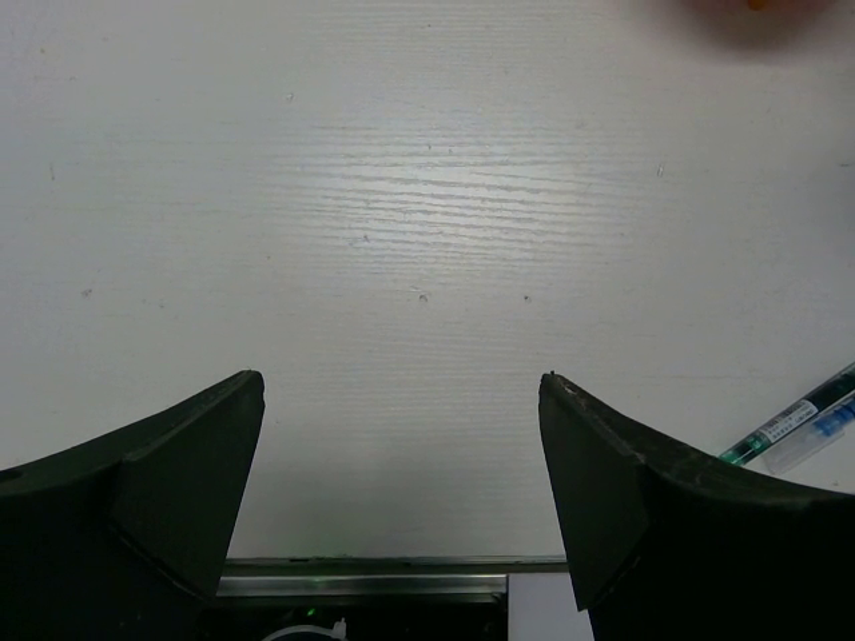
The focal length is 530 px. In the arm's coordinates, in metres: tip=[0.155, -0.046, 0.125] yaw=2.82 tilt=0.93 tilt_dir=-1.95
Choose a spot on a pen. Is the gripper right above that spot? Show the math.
Pen: pixel (838, 387)
Spot straight below the gripper: (390, 368)
Offset right in the image ≈ 0.236 m
Offset up in the image ≈ -0.011 m
Image right, in the arm's axes = (cos(yaw), sin(yaw)) = (cos(2.82), sin(2.82)) = (-0.949, 0.316)
Image up, in the arm's axes = (-sin(yaw), cos(yaw)) = (-0.316, -0.949)
Move = offset right × image right + offset up × image up = 0.236 × (-0.949, 0.316) + (-0.011) × (-0.316, -0.949) = (-0.220, 0.085) m
Target = tip + move = (0.155, -0.046) + (-0.220, 0.085) = (-0.065, 0.039) m
Distance to move = √((-0.220)² + 0.085²) = 0.236 m
Lined up (within 0.02 m)? 0.236 ≥ 0.02, so no
